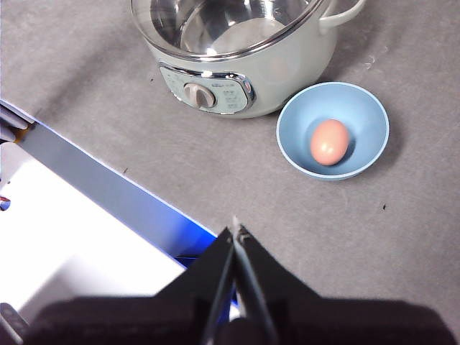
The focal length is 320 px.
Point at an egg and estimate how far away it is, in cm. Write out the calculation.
Position in the image: (329, 140)
Opposite edges: (319, 163), (339, 121)
Size in the image = sqrt((339 - 319)**2 + (163 - 121)**2) = 47 px
Real size ~ 5.4 cm
Distance from the camera = focal length * real size / size in the image = 320 * 5.4 / 47 = 36.8 cm
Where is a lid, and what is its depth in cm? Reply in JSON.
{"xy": [200, 30], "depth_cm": 46.0}
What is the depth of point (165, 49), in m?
0.354
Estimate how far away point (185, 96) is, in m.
0.391
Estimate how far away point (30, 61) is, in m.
0.606
